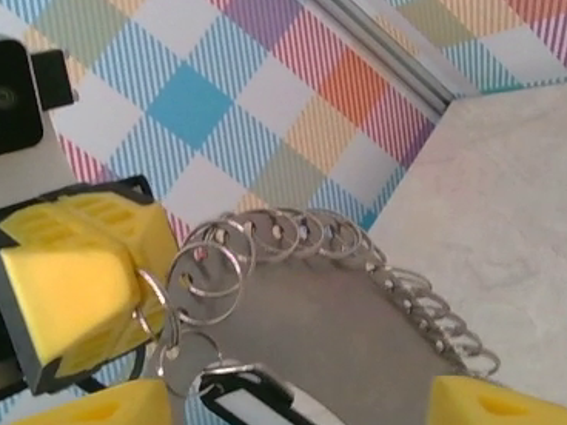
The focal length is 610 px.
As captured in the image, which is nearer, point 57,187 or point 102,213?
point 102,213

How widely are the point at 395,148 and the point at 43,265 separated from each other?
0.807 meters

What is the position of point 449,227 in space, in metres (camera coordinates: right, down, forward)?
(0.191, 0.016, 0.699)

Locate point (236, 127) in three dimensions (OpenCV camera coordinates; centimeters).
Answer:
(-6.5, -11.9, 83.7)

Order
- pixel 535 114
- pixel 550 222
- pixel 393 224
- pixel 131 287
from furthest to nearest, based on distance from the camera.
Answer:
pixel 393 224
pixel 535 114
pixel 550 222
pixel 131 287

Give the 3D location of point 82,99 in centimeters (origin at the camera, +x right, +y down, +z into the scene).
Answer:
(-25.6, -14.5, 76.5)

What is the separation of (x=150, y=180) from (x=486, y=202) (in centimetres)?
42.4

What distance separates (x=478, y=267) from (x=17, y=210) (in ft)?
1.612

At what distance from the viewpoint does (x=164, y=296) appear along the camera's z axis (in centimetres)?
15.6

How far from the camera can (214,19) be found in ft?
2.672

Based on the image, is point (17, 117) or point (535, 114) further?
point (535, 114)

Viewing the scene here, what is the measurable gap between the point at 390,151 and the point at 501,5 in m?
0.305

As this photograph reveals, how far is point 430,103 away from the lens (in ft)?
3.023

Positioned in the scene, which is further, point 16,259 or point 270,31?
point 270,31

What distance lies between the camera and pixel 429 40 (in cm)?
82.4

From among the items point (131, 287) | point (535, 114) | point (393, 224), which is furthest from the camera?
point (393, 224)

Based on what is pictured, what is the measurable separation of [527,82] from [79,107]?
574 millimetres

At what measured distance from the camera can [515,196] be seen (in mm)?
632

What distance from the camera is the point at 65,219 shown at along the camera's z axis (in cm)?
19.2

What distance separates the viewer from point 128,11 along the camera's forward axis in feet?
2.543

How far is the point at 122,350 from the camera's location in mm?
181

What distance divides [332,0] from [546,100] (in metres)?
0.330

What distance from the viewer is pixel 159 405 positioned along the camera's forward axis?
3.55 inches
